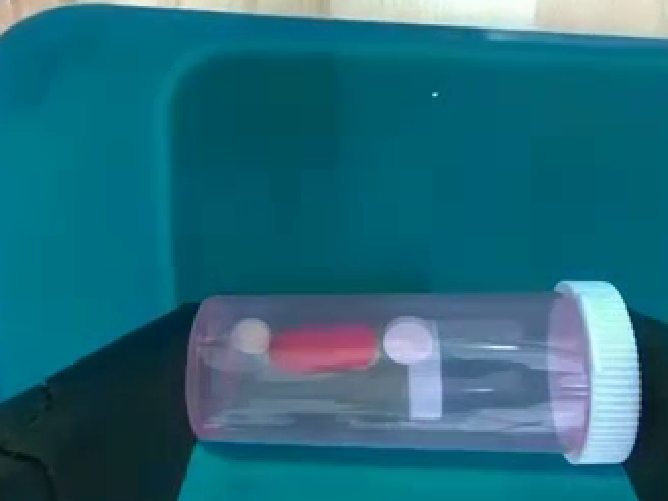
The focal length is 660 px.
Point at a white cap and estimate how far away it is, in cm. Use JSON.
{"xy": [603, 310], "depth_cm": 9.1}
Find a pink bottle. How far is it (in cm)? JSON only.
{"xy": [477, 373], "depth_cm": 8.9}
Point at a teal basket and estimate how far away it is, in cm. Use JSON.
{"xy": [204, 155], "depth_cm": 14.9}
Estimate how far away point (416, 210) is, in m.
0.153
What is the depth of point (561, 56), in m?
0.141
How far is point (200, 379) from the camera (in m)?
0.093
